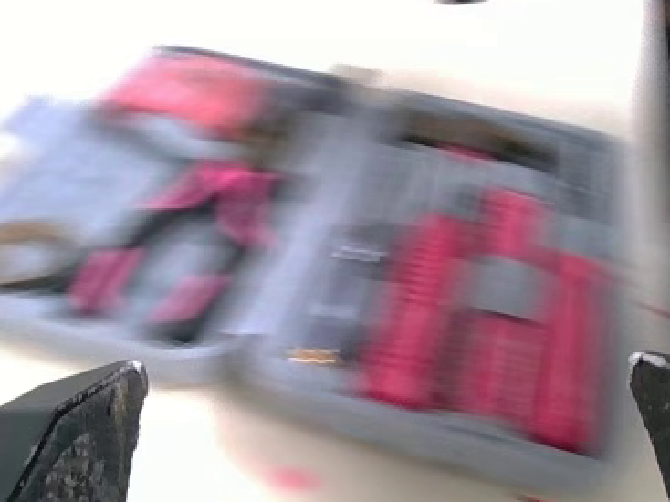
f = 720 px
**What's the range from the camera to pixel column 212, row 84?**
Roughly 34.2 cm

